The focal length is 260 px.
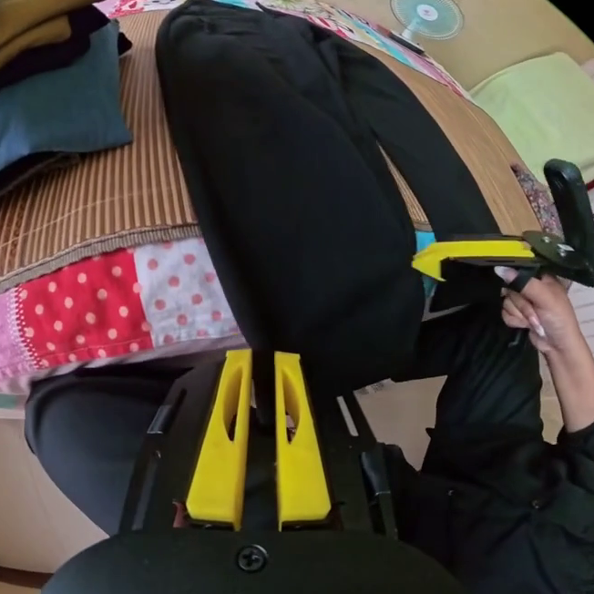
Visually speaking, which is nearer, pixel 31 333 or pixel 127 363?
pixel 31 333

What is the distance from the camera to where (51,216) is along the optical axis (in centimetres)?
19.0

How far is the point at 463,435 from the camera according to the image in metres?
0.394

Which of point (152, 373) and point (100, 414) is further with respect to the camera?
point (152, 373)

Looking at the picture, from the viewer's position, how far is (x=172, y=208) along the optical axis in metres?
0.227

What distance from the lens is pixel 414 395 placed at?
1100 millimetres

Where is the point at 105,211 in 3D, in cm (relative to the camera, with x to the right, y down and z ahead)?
(-17.8, -9.3, 20.3)

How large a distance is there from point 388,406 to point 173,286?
1078 millimetres

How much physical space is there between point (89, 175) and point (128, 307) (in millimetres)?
166

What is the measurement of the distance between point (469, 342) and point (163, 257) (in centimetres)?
65.5

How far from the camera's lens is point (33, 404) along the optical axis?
0.513 feet

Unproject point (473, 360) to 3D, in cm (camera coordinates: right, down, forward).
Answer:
(41.6, 12.2, 51.9)

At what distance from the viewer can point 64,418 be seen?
0.164m

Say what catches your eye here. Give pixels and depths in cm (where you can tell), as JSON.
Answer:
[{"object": "bamboo mat", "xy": [78, 203], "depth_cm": 19.9}, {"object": "fan", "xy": [425, 12]}, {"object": "black long pants", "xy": [278, 187], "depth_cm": 25.5}, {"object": "patchwork quilt", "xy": [97, 305], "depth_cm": 18.8}]

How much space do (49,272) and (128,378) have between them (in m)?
0.137

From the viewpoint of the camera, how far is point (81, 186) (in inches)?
8.12

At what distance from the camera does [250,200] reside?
0.244 meters
